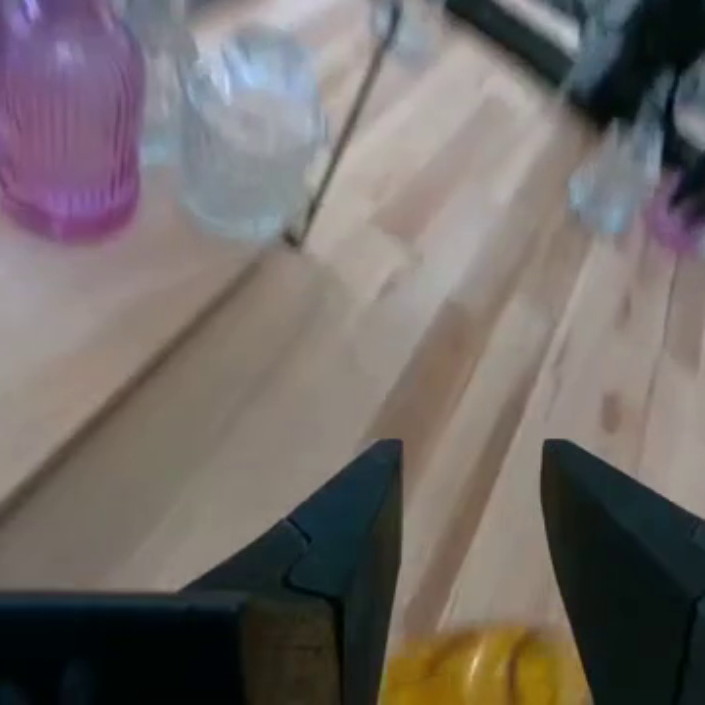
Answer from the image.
1. Would the yellow vase near <494, 664> be left of centre in a horizontally flipped copy of this image?
yes
2. For someone standing opposite the camera and facing it, is the yellow vase near <494, 664> to their right or left of the ribbed pink vase near <69, 59>?
left
